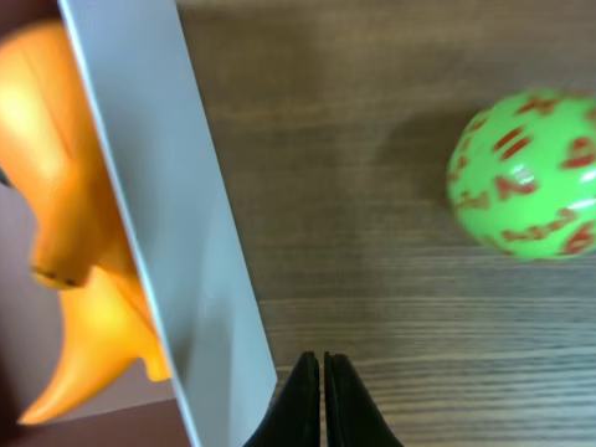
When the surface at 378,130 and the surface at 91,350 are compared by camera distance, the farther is the surface at 378,130.
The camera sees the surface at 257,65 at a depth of 19.4 centimeters.
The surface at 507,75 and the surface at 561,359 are 14.1 centimeters apart.
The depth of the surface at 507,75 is 17.9 centimeters.
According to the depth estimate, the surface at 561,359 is 18.8 centimeters from the camera.
